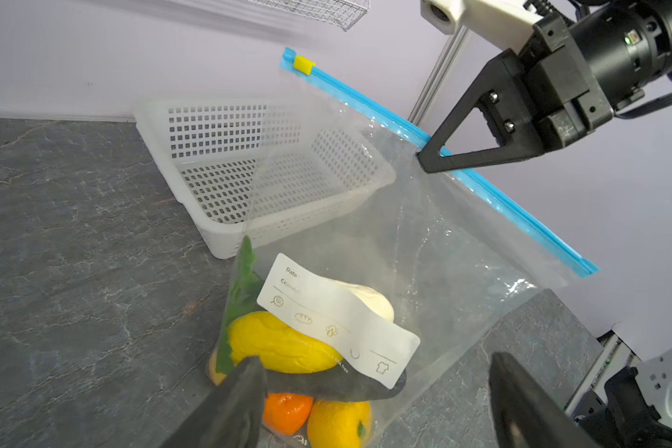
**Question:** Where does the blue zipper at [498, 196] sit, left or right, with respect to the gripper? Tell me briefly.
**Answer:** Should be right.

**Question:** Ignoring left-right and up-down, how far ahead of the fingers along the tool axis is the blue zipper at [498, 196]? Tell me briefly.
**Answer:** Something like 0.139 meters.

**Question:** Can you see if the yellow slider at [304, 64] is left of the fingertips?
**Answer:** yes

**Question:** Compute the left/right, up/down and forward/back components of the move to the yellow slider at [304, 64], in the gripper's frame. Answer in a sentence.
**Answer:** You'd move 0.043 meters left, 0.066 meters up and 0.170 meters forward.

